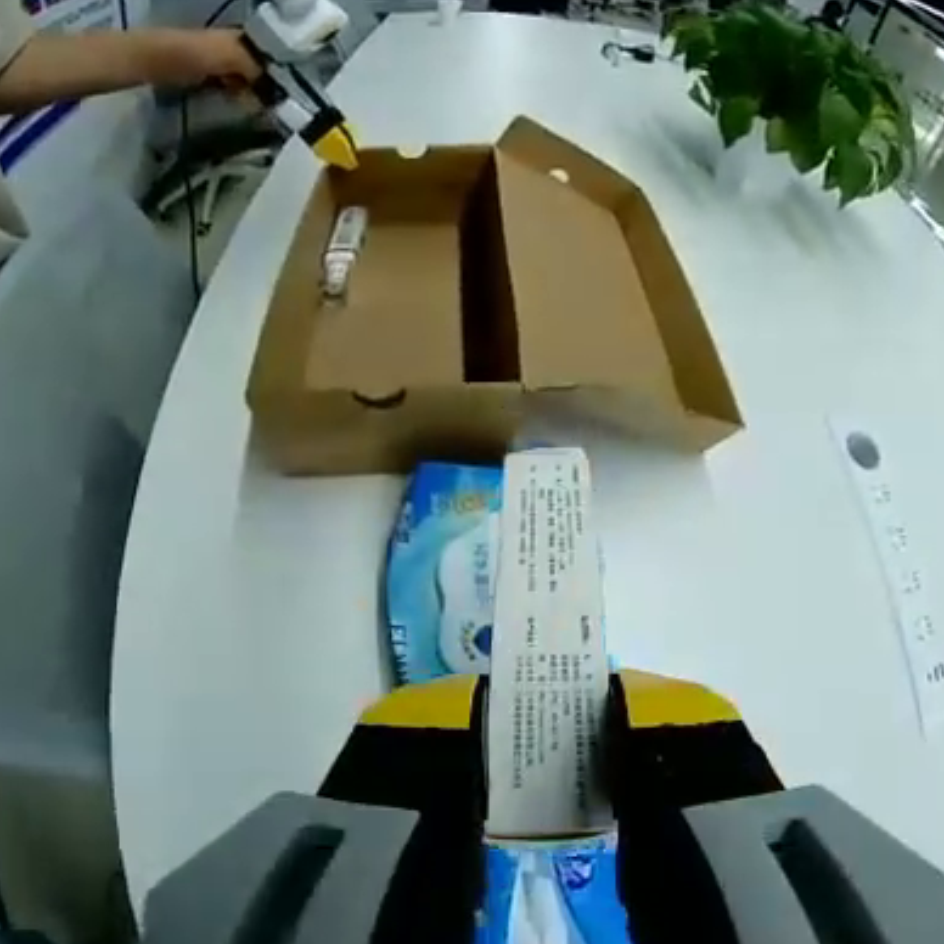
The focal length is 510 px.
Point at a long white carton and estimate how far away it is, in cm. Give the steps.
Position in the image: (548, 631)
Opposite edges: (493, 645), (605, 643)
Apparent size = sqrt((605 - 493)**2 + (645 - 643)**2) = 112 px
True size ~ 2.6 cm
Distance from the camera = focal length * true size / apparent size = 510 * 2.6 / 112 = 11.8 cm
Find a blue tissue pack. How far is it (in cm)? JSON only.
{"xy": [451, 594], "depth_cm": 25.1}
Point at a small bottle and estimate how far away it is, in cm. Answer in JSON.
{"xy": [344, 251], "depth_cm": 39.3}
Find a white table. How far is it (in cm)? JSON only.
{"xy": [791, 534], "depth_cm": 34.9}
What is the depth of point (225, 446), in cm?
31.5
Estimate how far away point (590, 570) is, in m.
0.131
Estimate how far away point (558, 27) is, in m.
1.119
